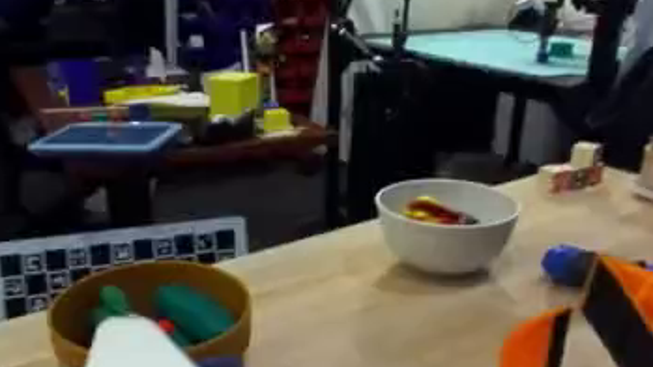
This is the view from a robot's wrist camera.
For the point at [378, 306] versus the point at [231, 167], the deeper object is the point at [231, 167].
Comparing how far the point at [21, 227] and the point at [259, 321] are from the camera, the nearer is the point at [259, 321].
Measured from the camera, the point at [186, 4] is 3.40 metres away.
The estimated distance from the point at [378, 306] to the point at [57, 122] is 1.65 metres.
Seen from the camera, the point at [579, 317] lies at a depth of 0.65 metres.
